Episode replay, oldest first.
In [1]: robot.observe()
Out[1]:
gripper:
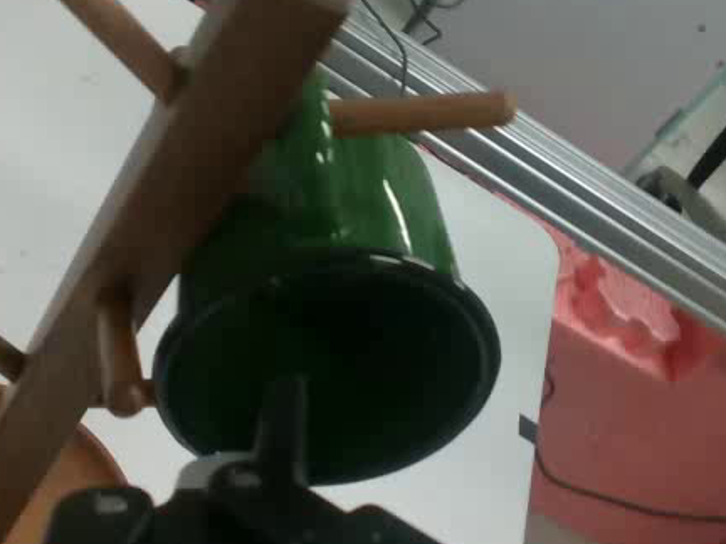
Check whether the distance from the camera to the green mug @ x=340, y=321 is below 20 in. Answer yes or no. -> Yes
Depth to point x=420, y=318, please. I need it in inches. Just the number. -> 11.7
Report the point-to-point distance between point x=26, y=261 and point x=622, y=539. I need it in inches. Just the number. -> 46.3
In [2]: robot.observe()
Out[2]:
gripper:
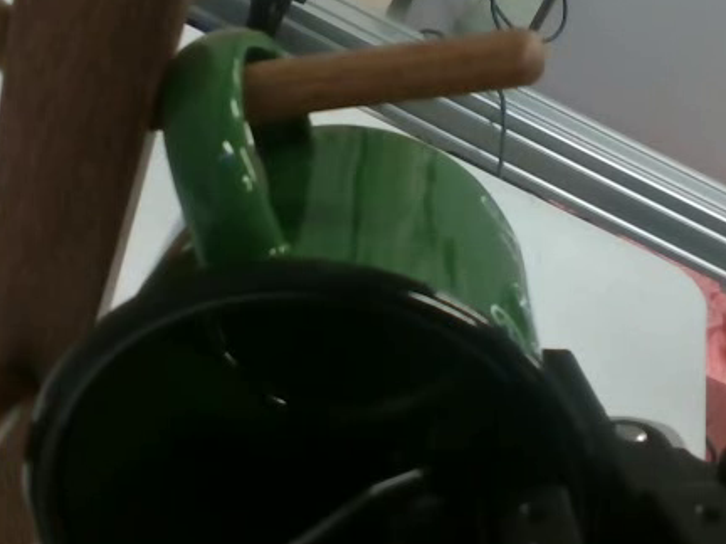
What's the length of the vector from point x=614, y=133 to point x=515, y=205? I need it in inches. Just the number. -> 9.9
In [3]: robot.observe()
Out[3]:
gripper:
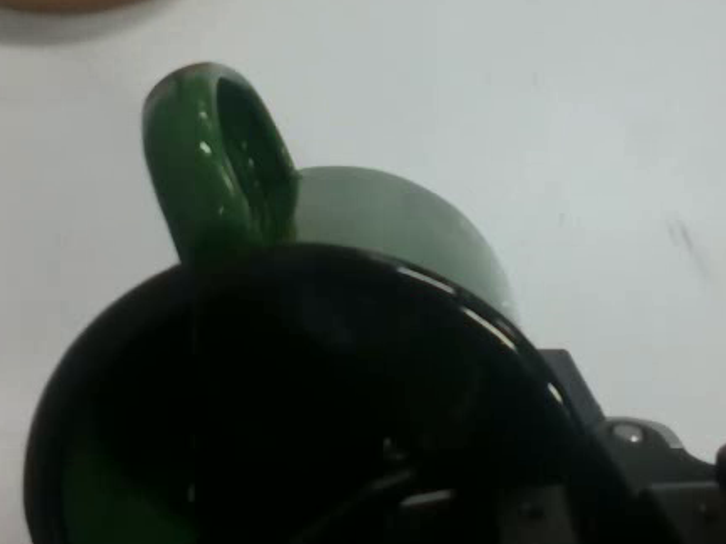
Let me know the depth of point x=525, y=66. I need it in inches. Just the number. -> 14.1
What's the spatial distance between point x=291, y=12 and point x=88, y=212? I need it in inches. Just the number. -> 3.9
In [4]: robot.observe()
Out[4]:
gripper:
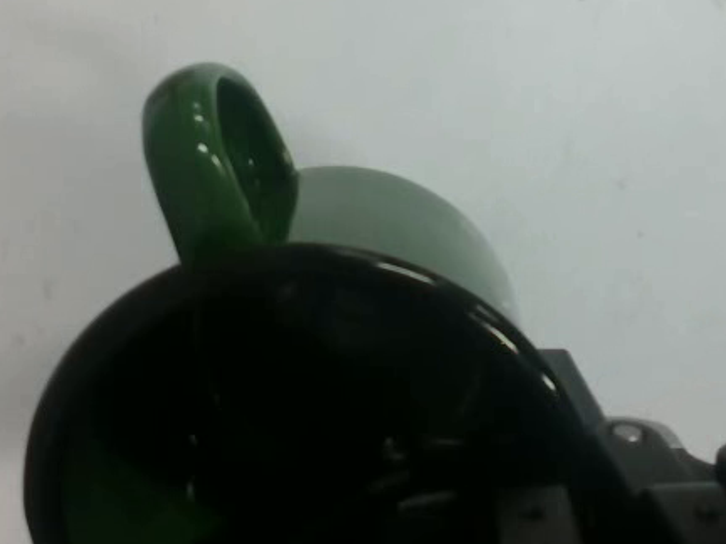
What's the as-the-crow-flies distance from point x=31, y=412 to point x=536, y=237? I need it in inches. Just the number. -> 5.7
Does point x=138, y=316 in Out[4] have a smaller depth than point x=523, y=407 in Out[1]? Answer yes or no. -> Yes
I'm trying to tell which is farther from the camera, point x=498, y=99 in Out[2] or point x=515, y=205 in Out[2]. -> point x=498, y=99 in Out[2]
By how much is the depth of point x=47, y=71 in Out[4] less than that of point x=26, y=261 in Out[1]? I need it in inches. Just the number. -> 9.7
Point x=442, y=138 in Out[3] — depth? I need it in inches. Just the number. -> 13.7
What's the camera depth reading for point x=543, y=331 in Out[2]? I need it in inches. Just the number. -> 23.4
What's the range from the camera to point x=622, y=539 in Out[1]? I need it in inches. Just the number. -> 58.9
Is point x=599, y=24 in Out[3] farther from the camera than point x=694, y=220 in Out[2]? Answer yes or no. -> No
